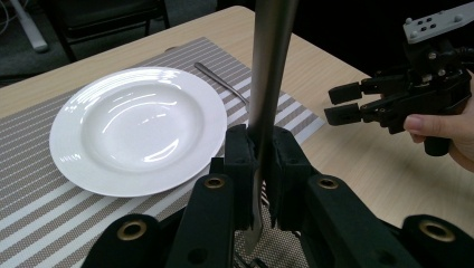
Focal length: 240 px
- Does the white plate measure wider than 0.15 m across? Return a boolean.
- True
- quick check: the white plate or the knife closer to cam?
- The knife
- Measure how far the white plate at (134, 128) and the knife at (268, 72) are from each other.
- 0.299 m
